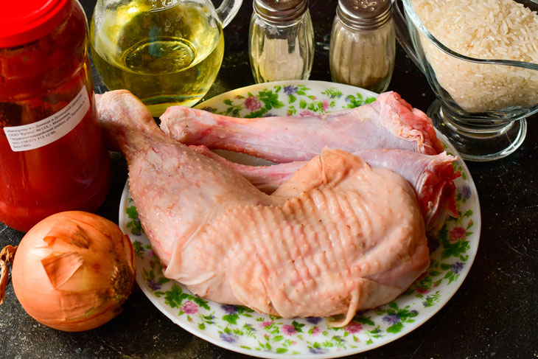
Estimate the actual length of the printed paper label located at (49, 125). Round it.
2 inches.
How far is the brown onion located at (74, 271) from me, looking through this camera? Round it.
That's 23 inches.
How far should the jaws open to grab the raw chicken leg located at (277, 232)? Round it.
Close to 4 inches.
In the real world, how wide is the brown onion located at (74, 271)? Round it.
Around 3 inches, I'd say.
